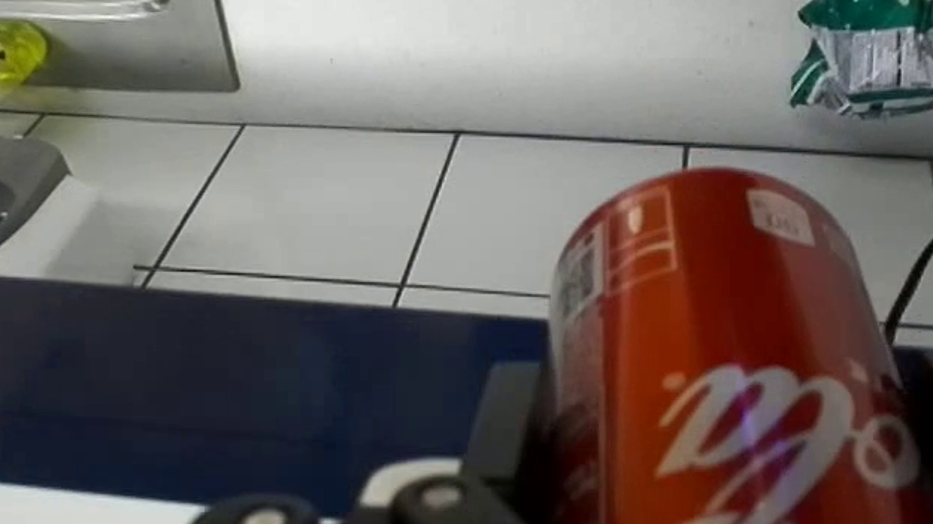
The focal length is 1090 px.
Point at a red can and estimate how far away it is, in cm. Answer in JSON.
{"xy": [744, 497], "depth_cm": 12.7}
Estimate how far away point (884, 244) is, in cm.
85.4
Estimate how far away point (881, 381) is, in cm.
14.8
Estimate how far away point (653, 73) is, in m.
0.903
